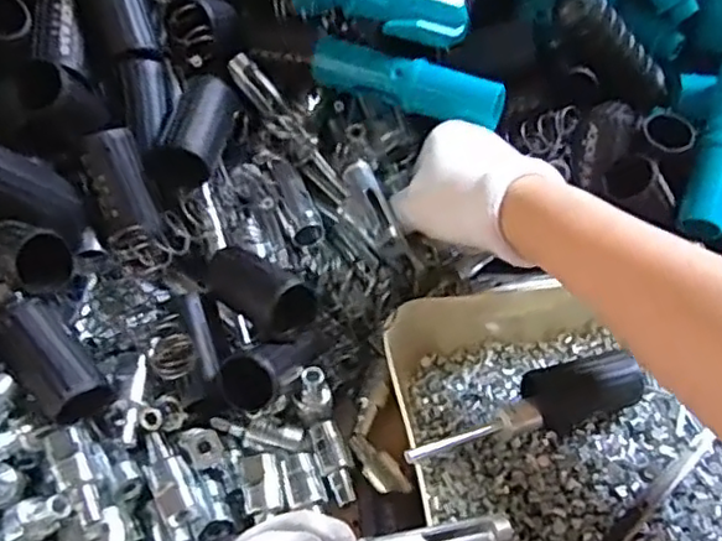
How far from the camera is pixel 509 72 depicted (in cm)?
53.7

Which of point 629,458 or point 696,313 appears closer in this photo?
point 696,313

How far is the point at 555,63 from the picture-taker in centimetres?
52.6

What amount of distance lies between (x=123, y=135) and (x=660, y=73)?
1.182 ft

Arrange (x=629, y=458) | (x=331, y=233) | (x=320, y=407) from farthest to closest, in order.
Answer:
(x=331, y=233)
(x=320, y=407)
(x=629, y=458)

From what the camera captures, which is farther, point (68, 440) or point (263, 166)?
point (263, 166)

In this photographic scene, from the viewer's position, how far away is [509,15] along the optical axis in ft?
1.736

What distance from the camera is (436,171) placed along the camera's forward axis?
427mm

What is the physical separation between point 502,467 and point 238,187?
0.244 meters

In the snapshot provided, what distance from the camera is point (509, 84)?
536mm

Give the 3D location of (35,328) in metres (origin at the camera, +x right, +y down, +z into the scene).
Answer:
(-0.165, 0.033, 0.405)

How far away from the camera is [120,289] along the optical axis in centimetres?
45.3

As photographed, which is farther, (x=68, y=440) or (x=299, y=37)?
(x=299, y=37)

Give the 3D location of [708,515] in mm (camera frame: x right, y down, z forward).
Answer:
(179, 125, 354)

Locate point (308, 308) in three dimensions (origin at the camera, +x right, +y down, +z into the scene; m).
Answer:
(-0.026, 0.023, 0.410)

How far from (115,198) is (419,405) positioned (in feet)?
0.696

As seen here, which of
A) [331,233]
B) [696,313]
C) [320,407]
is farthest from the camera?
[331,233]

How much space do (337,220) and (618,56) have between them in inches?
8.62

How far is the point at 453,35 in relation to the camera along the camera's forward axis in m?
0.478

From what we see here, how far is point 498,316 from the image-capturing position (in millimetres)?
469

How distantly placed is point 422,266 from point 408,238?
0.019 m

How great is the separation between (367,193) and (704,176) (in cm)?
21.0

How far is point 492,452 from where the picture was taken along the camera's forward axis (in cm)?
40.5
